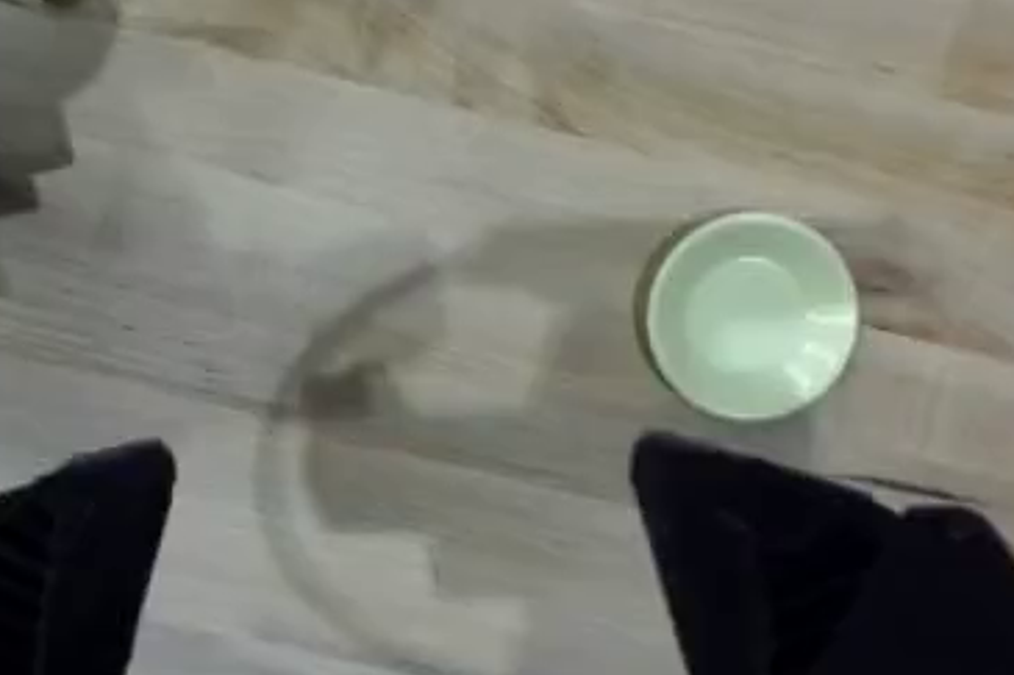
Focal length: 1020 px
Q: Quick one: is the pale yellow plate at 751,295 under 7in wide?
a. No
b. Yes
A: b
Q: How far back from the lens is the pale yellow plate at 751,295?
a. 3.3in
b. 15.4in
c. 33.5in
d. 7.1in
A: b
